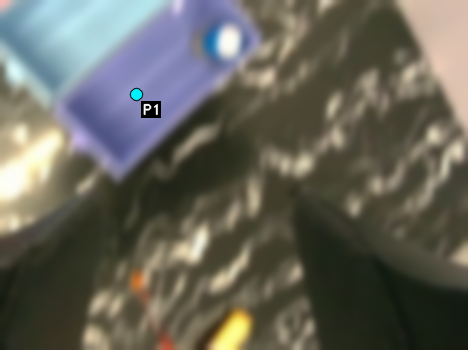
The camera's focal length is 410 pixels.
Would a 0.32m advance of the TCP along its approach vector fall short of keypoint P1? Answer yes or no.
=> no
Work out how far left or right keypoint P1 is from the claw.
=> left by 0.059m
